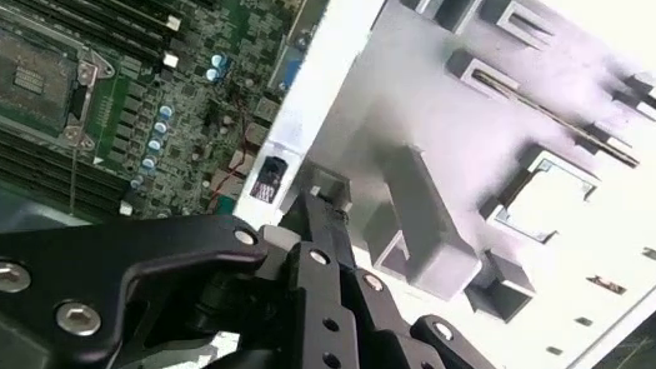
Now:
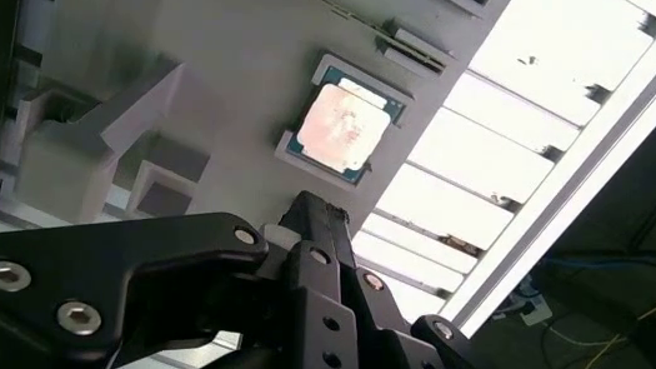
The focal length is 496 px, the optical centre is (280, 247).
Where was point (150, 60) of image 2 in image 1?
[398, 148]
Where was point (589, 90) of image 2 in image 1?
out of view
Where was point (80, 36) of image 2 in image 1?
[345, 131]
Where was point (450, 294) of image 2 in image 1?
[590, 322]
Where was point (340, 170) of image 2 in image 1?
[535, 234]
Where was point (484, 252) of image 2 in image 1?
[625, 290]
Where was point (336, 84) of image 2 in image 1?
[546, 171]
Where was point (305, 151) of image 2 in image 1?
[510, 220]
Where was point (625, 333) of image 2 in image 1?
[653, 335]
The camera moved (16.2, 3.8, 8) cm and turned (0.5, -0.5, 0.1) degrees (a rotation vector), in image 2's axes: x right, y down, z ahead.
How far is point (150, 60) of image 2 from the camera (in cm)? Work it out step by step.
Same point in image 1: (398, 148)
Lens distortion: small
Without the rotation = (398, 148) rotated by (-0.5, 0.5, -0.1) degrees = (402, 152)
Parallax in x = 402 - 150 = 252 px
Pixels from centre = 402 - 280 = 122 px
Depth = (focal length · move right - pixels from centre · move ahead) / parallax = (496 · 16.2 - 122 · 8) / 252 = (8035.2 - 976) / 252 = 7059.2 / 252 = 28.0 cm
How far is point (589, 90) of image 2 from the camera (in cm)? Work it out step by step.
Same point in image 1: out of view, so can't triangulate
Depth ≈ 28.3 cm
